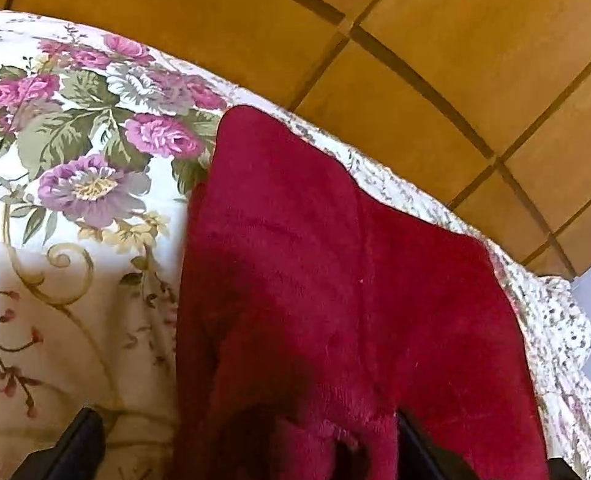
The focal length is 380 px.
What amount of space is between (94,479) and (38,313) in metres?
0.062

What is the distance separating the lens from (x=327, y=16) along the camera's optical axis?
16.52 inches

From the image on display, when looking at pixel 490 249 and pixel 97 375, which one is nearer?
pixel 97 375

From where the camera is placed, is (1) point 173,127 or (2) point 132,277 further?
(1) point 173,127

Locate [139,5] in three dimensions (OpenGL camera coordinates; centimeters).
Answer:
(-16.5, 28.6, -35.6)

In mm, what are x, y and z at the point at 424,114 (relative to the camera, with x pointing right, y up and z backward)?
(201, 200, -543)

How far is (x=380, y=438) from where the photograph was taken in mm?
78

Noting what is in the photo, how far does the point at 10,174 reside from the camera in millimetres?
142

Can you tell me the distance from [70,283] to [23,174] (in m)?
0.071

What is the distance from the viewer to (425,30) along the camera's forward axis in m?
0.447

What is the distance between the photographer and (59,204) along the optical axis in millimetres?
150

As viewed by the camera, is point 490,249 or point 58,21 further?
point 490,249

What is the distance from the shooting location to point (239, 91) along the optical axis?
40.6 centimetres

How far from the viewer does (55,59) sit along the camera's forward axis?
219mm

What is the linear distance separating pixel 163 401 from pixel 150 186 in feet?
0.399

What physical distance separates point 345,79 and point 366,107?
0.183 ft

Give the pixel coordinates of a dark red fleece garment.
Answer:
(307, 272)

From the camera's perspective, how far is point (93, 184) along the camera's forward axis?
0.172 meters
